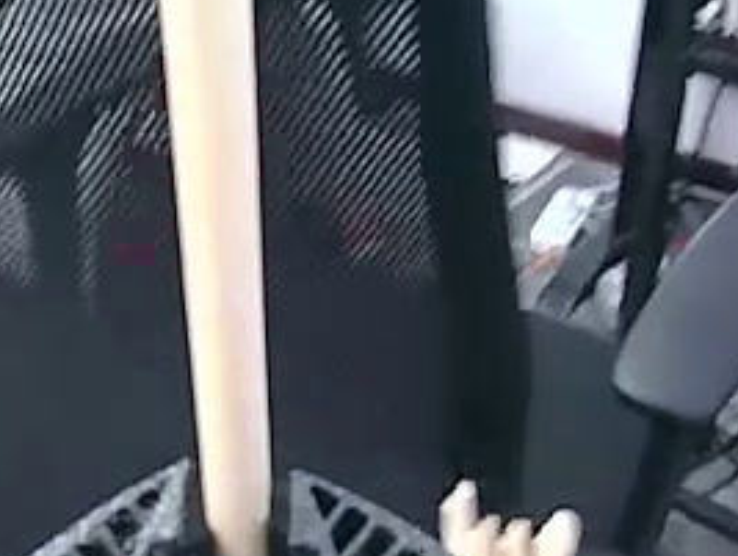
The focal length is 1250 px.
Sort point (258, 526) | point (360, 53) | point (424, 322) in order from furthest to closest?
point (424, 322)
point (360, 53)
point (258, 526)

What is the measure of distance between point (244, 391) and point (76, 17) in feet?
1.312

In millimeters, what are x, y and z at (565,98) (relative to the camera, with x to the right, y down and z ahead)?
(365, -334, 2354)

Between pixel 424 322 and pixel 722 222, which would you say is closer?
pixel 424 322

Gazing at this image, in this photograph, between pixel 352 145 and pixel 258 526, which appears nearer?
pixel 258 526

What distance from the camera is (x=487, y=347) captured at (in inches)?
21.33

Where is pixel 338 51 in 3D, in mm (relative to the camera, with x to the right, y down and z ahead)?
(-11, -82, 455)

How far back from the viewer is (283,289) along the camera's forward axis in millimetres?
563

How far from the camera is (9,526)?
490 millimetres

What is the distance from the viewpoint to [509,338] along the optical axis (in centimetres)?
54.2

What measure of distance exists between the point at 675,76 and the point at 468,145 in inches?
35.49

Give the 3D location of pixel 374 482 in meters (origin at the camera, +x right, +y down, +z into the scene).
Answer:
(0.002, 0.088, 0.535)

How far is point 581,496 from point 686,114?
2.520 ft

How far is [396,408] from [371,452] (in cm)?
3.8

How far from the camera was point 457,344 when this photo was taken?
545 millimetres

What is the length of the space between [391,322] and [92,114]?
157mm

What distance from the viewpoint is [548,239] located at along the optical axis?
215.9 centimetres

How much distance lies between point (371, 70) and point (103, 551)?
0.358m

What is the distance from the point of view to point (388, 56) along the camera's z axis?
17.60 inches

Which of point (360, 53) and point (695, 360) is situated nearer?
point (360, 53)

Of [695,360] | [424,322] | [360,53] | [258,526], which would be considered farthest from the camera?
[695,360]

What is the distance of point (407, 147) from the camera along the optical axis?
47.6 centimetres

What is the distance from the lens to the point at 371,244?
0.521m
